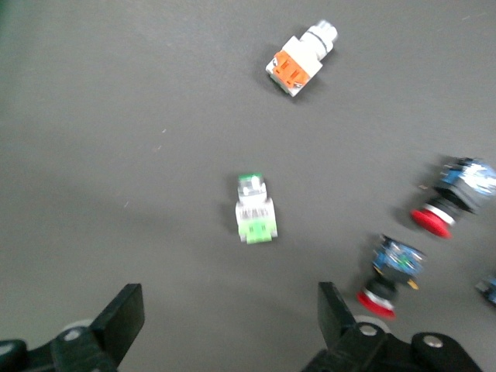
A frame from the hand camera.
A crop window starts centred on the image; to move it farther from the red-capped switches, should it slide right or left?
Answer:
Left
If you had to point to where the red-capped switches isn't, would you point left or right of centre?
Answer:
Left
